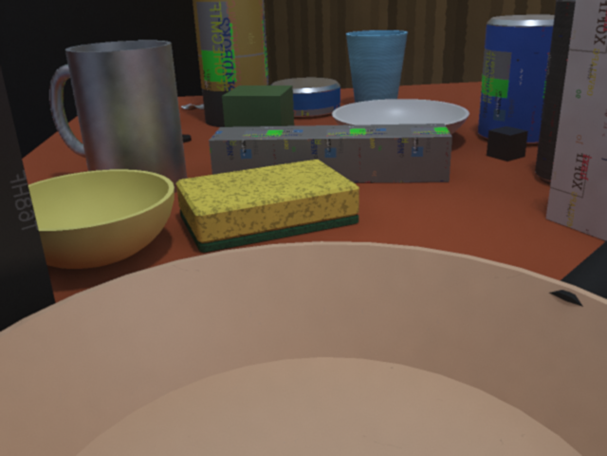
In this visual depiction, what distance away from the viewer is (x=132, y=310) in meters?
0.228

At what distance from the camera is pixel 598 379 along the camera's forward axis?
19.5cm

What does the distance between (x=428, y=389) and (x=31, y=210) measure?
165 millimetres

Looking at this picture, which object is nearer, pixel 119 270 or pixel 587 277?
pixel 587 277

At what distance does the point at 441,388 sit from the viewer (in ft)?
0.738

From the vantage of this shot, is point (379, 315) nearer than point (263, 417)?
No

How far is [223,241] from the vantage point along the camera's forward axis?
1.164 ft

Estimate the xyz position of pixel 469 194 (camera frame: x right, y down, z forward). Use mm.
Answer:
(122, -25, 430)

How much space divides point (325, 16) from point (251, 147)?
3.467m

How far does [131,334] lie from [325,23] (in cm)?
372.3

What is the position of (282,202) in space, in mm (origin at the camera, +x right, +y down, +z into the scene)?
(-13, -15, 359)

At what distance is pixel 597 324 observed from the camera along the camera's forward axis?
0.655ft

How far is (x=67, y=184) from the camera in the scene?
0.385m

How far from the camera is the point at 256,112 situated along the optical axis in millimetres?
532

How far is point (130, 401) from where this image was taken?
0.219m

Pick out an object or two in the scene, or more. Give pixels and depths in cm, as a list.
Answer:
- box (340,150): 45.1 cm
- block (506,143): 49.4 cm

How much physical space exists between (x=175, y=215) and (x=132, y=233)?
9.5 centimetres

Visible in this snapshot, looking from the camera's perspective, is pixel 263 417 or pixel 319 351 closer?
pixel 263 417
